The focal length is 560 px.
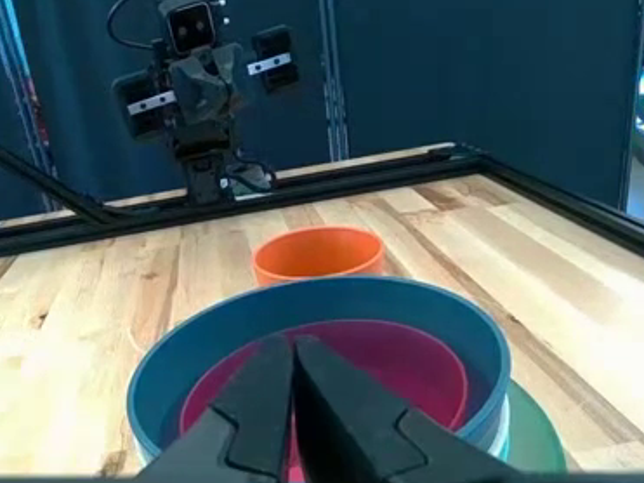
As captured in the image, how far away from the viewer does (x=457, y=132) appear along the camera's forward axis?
158.7 cm

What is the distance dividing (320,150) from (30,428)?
1261 mm

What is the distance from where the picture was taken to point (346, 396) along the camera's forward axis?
0.258ft

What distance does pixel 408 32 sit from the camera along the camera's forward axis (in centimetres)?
148.2

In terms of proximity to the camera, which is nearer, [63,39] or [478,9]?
[63,39]

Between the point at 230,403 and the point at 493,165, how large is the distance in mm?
752

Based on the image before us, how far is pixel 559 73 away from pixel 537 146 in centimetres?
18.9

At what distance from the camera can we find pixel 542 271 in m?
0.51

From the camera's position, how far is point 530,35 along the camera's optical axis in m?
1.53

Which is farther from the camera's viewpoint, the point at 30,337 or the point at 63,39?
the point at 63,39

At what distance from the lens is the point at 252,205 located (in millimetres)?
757

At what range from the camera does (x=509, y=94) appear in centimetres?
157.0

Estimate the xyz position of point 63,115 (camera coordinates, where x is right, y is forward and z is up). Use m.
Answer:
(-0.631, 1.319, 0.309)

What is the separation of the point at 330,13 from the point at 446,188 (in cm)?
86.9

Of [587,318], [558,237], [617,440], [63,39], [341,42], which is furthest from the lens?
[341,42]

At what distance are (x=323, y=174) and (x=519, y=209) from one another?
27.9 centimetres

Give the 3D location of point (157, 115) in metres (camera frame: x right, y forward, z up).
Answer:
(-0.164, 0.548, 0.125)

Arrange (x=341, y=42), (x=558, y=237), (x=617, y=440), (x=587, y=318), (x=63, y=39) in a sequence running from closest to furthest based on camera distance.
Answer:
(x=617, y=440), (x=587, y=318), (x=558, y=237), (x=63, y=39), (x=341, y=42)

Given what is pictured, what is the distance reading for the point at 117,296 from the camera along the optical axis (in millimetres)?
554

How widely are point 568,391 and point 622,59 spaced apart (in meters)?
1.48

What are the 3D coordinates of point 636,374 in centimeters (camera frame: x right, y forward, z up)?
(19.1, 37.1, -8.2)

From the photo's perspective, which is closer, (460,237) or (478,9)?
(460,237)

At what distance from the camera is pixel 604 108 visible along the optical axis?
5.321 feet
